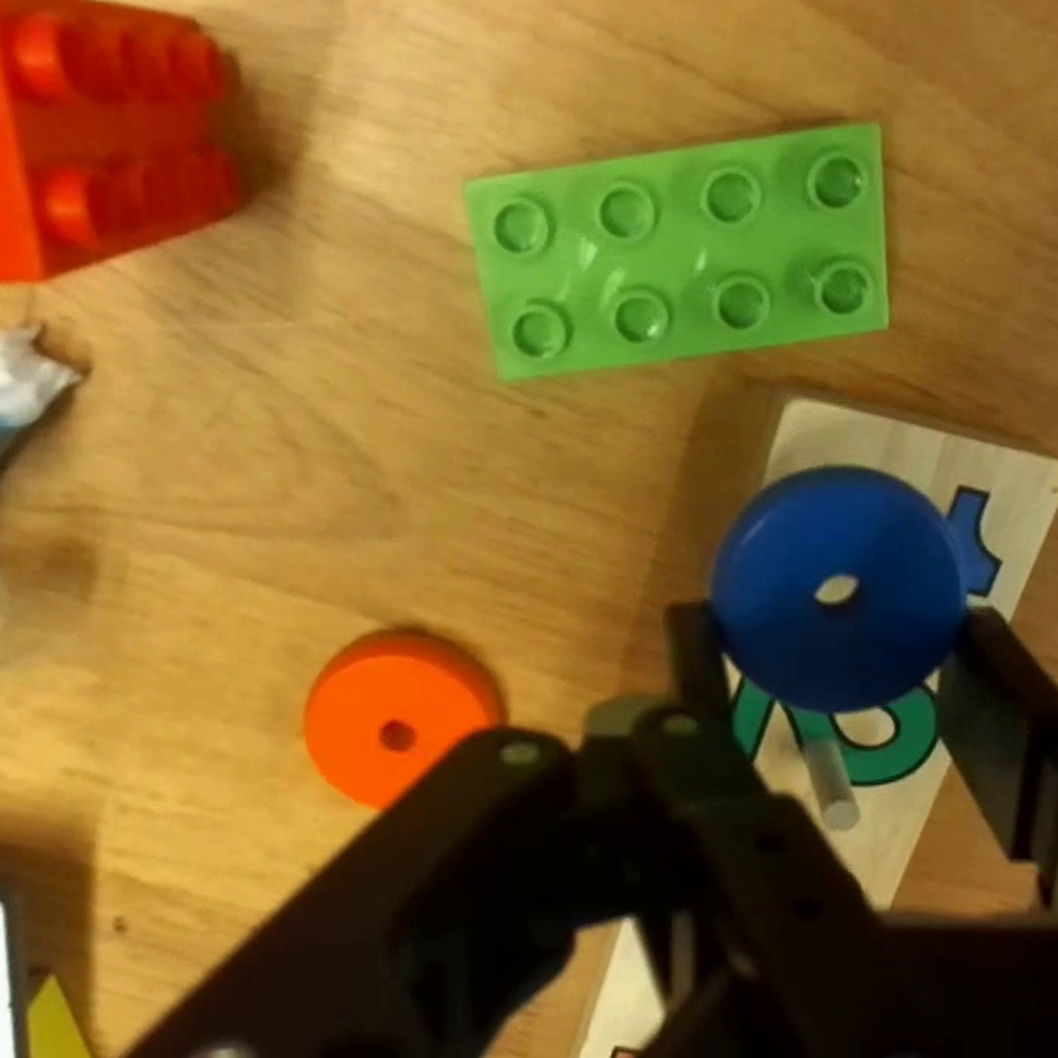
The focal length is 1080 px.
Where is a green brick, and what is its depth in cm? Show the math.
Pixel: (691, 252)
Opposite edges: (481, 283), (883, 224)
Apparent size = √((883 - 481)² + (283 - 224)²) = 406 px
Real size ≈ 6.4 cm
Distance from the camera = focal length · real size / apparent size = 1080 · 6.4 / 406 = 17.0 cm
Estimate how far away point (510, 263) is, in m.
0.169
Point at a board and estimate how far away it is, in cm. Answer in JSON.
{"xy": [998, 487], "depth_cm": 19.2}
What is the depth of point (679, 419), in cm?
20.0
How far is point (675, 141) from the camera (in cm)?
18.1
